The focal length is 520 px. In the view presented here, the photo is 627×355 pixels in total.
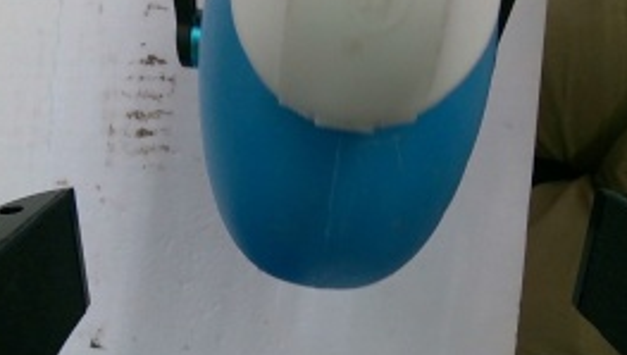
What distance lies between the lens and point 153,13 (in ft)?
1.05

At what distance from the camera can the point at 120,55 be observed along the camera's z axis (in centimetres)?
32.0

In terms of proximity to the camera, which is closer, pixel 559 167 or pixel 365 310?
pixel 365 310

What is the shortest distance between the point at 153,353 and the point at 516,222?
9.34 inches

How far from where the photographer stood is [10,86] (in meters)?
0.32

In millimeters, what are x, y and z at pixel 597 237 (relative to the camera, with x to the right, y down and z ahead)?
(51, 11, 95)

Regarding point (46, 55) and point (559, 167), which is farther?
point (559, 167)

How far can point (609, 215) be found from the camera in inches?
3.63

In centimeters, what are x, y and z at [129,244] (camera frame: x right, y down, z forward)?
(-11.4, 4.2, 31.5)

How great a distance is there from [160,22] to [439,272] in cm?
23.2

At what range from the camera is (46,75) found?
1.044 ft

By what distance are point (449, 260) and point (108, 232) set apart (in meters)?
0.21

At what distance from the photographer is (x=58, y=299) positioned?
0.283 feet

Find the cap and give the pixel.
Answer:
(363, 5)

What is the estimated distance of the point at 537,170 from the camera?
0.53m

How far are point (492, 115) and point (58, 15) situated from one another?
278 millimetres

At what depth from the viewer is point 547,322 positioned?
44.0 centimetres
